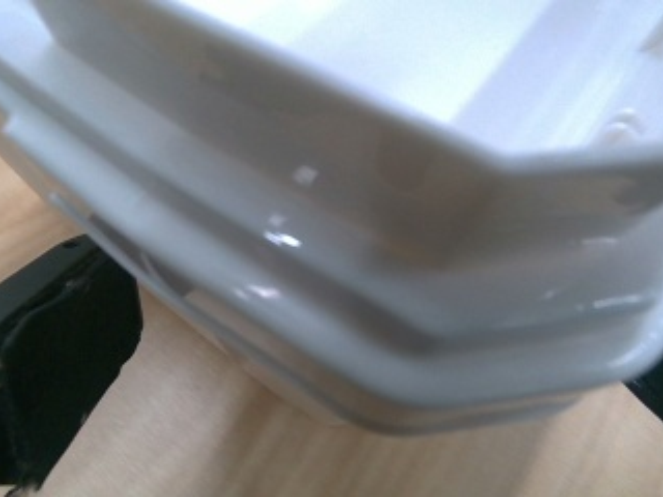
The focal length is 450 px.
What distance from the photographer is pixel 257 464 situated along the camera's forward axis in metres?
0.146

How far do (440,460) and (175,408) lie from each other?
9.1cm

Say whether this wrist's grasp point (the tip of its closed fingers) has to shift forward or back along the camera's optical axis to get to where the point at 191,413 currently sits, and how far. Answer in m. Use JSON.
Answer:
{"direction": "forward", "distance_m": 0.044}

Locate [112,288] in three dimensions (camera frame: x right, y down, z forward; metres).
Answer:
(-0.037, 0.007, 0.075)

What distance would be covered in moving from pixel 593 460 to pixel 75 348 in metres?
0.164

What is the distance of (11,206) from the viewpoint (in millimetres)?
183

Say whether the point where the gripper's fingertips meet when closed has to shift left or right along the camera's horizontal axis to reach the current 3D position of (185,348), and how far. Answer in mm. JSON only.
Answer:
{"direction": "left", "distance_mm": 58}

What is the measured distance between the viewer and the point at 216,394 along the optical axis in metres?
0.155

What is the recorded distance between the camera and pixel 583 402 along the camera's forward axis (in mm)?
161

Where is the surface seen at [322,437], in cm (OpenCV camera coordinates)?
(-0.3, 6.4, 15.1)

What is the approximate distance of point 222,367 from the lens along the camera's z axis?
0.159 meters

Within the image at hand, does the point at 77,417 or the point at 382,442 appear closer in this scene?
the point at 77,417

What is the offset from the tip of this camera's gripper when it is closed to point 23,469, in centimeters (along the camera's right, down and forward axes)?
(-4.5, 3.3, -5.0)

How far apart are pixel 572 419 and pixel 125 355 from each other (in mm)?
152

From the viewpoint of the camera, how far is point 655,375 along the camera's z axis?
69mm

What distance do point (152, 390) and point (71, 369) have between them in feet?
0.316

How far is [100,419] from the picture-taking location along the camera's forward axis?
0.489ft

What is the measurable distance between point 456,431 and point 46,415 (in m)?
0.131

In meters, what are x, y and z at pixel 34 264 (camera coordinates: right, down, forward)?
(-0.046, 0.002, 0.070)

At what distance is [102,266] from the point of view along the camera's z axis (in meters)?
0.073

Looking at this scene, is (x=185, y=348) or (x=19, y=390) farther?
(x=185, y=348)

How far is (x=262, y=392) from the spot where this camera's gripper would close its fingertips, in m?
0.079

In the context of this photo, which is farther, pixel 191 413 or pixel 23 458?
pixel 191 413

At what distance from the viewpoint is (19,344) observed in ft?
0.186

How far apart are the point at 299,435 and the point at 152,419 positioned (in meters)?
0.050
